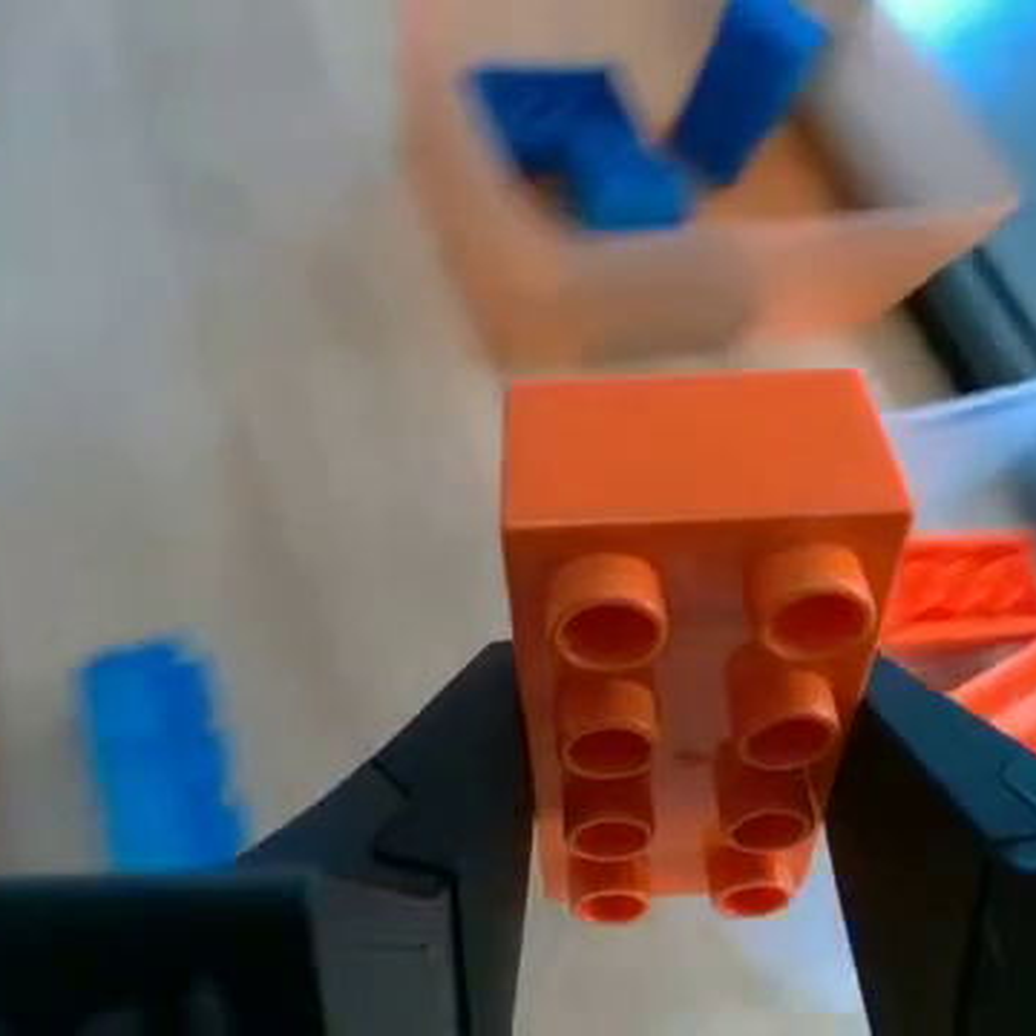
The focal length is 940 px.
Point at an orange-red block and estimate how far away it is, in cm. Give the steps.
Pixel: (703, 490)
Endpoints: (515, 654), (875, 639)
Apparent span = √((875 - 515)² + (654 - 639)²) = 360 px
Physical span ≈ 2.9 cm
Depth = focal length · physical span / apparent span = 940 · 2.9 / 360 = 7.6 cm
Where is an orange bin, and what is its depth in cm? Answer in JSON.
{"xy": [876, 191], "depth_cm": 36.5}
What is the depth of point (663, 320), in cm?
29.3
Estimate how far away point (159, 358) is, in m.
0.26
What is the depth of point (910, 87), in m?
0.34
